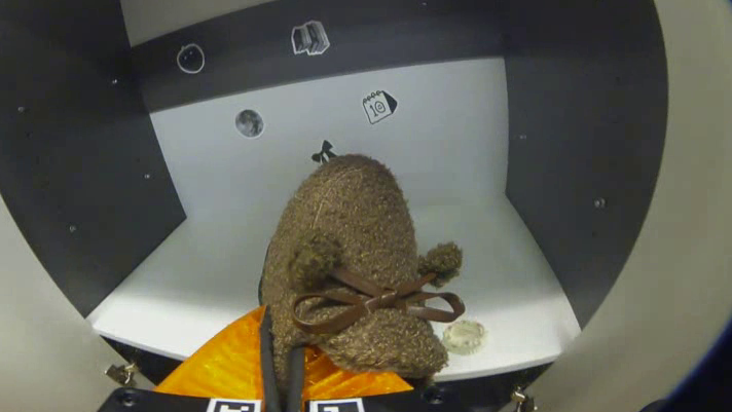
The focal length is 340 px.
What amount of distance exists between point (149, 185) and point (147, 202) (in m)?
0.030

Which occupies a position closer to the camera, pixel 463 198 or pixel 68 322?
pixel 68 322

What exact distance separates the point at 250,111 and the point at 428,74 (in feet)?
0.778

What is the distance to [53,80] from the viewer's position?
0.210 metres

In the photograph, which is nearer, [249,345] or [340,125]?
[249,345]

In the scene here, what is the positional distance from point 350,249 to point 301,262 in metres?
0.021

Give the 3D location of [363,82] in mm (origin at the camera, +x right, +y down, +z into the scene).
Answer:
(3, -168, 373)

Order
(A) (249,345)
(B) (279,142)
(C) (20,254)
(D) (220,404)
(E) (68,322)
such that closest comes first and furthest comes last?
(D) (220,404)
(A) (249,345)
(C) (20,254)
(E) (68,322)
(B) (279,142)

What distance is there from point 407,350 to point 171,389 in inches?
3.09

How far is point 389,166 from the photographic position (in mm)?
433

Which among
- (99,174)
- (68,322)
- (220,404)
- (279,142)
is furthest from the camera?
(279,142)

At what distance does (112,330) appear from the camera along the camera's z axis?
0.793ft

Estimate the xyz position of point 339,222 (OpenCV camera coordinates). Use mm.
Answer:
(-11, 8, 137)

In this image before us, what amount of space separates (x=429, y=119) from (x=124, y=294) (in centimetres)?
44.8

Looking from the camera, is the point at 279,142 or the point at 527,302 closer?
the point at 527,302

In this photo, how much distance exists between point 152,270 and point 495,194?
0.479m

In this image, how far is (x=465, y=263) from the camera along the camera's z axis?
1.071 ft

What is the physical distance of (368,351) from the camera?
4.01 inches

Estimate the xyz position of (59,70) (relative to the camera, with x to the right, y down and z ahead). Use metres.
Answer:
(-0.341, -0.172, 0.215)

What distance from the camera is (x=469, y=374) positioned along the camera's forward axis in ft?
0.694

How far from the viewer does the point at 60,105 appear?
0.742ft

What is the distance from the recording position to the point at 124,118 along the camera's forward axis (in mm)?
340

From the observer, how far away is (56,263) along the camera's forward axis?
217mm
